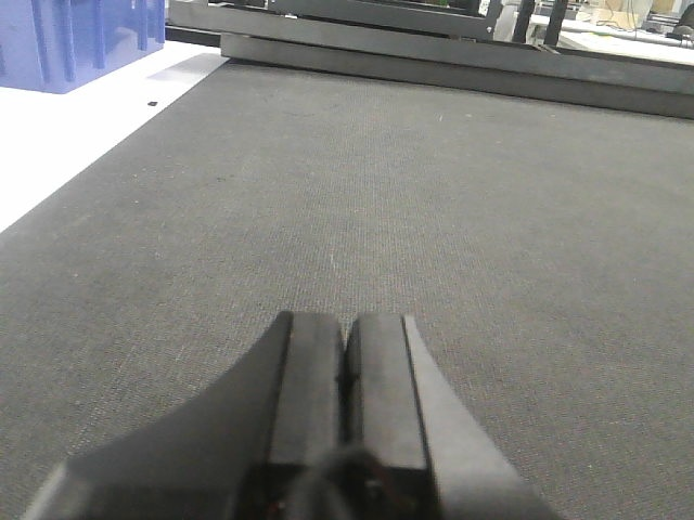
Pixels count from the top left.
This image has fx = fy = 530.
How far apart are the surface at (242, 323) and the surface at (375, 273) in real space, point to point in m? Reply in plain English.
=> Straight-line distance, the surface at (242, 323) to the surface at (375, 273): 0.112 metres.
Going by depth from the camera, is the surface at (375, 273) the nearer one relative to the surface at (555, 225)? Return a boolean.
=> True
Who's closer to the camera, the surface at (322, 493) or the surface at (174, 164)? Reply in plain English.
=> For the surface at (322, 493) versus the surface at (174, 164), closer to the camera is the surface at (322, 493).
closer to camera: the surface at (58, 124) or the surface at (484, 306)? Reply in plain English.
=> Measured from the camera, the closer of the surface at (58, 124) and the surface at (484, 306) is the surface at (484, 306).
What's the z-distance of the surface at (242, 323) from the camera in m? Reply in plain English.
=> The surface at (242, 323) lies at roughly 0.318 metres from the camera.
